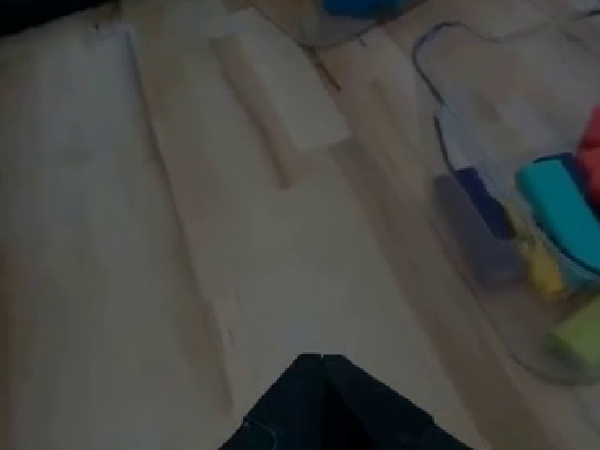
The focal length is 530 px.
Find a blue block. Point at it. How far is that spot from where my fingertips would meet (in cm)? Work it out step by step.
Where the fingertips would meet: pixel (327, 376), depth: about 10.9 cm
Blue block: pixel (553, 194), depth: about 28.0 cm
Forward = object depth - fingertip depth = 28.0 - 10.9 = 17.1 cm
Right of the fingertips: about 13.7 cm
Down from the fingertips: about -6.7 cm
Distance = sqrt(forward^2 + right^2 + down^2) = sqrt(17.1^2 + 13.7^2 + (-6.7)^2) = 22.9 cm
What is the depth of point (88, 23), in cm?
53.1
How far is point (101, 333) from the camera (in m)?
0.323
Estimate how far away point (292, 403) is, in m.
0.080
